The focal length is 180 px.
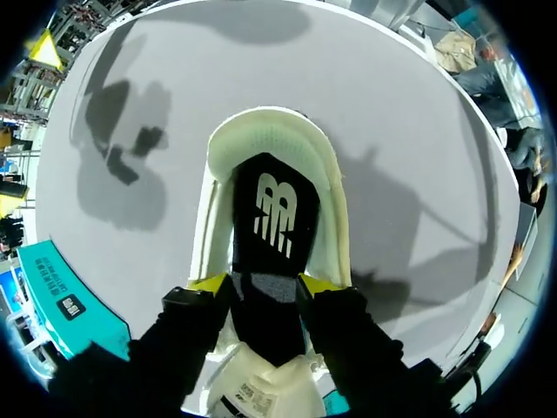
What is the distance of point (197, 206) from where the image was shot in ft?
0.588

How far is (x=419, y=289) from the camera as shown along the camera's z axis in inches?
7.09

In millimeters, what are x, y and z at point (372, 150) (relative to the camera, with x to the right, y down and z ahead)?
(106, -62, 169)

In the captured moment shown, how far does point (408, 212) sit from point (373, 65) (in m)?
0.193

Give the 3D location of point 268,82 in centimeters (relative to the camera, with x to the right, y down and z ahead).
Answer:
(-0.4, -13.7, 16.6)

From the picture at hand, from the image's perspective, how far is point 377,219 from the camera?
0.574 ft

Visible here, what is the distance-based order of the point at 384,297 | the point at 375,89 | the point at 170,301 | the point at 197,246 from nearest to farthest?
the point at 170,301 < the point at 197,246 < the point at 375,89 < the point at 384,297

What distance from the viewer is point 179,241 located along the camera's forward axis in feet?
0.601

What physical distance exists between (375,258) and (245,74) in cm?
25.2

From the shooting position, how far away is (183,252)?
18.4 centimetres

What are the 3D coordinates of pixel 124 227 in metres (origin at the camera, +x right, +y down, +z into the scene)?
(-0.194, 0.025, 0.185)

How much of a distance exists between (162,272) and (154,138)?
16.2cm

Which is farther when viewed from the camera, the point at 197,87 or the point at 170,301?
the point at 197,87

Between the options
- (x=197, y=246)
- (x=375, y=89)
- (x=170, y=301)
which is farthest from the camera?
(x=375, y=89)

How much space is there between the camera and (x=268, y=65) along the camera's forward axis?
164mm

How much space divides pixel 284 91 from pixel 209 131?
90 mm

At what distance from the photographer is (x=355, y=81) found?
0.532 feet

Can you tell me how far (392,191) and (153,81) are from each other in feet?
1.095

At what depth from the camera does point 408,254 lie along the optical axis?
0.177 metres

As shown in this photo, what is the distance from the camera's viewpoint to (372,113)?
6.50 inches

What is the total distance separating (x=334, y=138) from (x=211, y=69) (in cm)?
16.7
